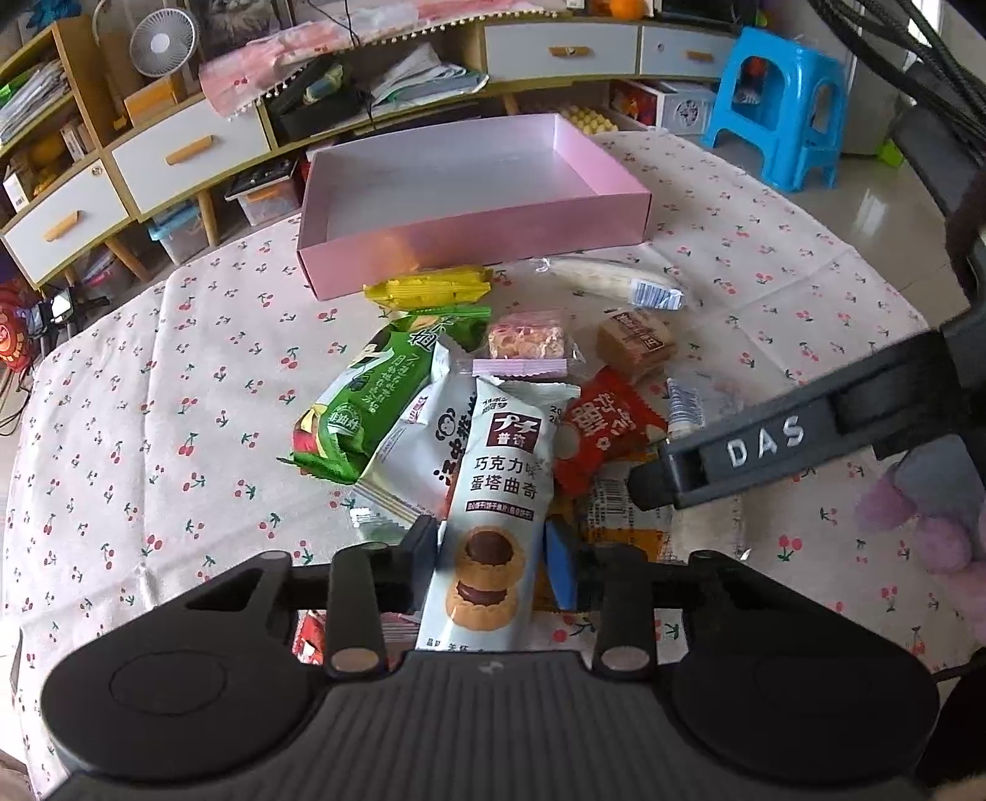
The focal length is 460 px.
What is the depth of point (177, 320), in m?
0.309
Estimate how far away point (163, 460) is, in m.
0.234
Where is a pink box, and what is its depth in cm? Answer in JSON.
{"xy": [491, 190], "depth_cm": 37.5}
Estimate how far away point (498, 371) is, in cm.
18.8
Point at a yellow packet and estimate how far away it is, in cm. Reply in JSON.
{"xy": [453, 284], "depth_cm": 22.6}
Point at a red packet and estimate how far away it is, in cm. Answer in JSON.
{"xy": [607, 424], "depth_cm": 20.1}
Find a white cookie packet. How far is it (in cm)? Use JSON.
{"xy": [480, 591], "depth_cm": 13.3}
